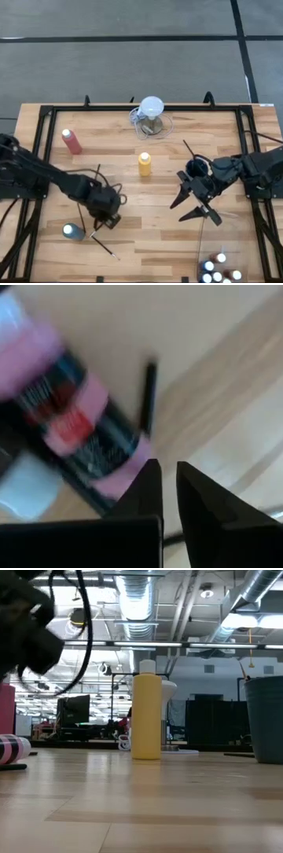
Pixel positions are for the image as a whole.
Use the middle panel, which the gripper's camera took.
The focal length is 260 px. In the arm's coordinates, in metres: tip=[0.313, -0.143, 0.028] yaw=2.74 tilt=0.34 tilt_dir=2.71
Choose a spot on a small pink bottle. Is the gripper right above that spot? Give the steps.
Small pink bottle: at (65, 419)
Where the gripper would land: (148, 440)
Gap right in the image ≈ -0.042 m
Gap up in the image ≈ 0.028 m
Image right, in the arm's axes = (cos(yaw), sin(yaw)) = (cos(2.74), sin(2.74)) = (-0.920, 0.391)
Image up, in the arm's axes = (-sin(yaw), cos(yaw)) = (-0.391, -0.920)
Move = gap right · image right + gap up · image up = -0.042 · (-0.920, 0.391) + 0.028 · (-0.391, -0.920) = (0.028, -0.042) m
Target = tip + move = (0.313, -0.143) + (0.028, -0.042) = (0.341, -0.185) m
Distance to move = √(0.028² + (-0.042)²) = 0.050 m
Lined up (within 0.02 m)? 0.050 ≥ 0.02, so no
